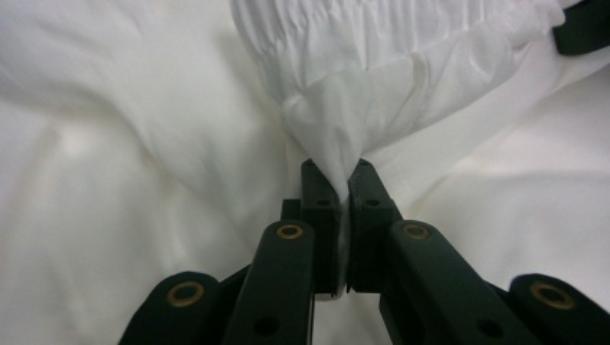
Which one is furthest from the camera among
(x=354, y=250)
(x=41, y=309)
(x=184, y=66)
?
(x=184, y=66)

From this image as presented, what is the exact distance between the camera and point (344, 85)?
103mm

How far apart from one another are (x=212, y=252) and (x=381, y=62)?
0.101 meters

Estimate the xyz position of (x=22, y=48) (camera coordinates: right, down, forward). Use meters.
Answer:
(-0.163, -0.072, 0.179)

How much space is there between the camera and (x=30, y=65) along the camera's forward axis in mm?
174

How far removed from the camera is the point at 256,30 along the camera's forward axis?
0.109 metres

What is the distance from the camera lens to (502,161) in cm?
14.8

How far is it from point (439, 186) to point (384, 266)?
3.09 inches

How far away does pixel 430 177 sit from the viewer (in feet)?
0.459

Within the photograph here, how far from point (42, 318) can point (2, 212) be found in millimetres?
56

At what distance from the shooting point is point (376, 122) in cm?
11.3

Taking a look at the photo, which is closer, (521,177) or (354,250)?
(354,250)

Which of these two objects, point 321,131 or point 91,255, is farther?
point 91,255

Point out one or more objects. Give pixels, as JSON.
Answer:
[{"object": "gathered elastic band", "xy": [402, 28]}]

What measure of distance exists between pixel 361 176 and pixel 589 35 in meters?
0.147

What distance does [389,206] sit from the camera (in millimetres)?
77

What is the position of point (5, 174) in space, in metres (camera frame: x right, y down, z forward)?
(-0.146, 0.001, 0.151)

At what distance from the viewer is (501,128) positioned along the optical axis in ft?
0.495
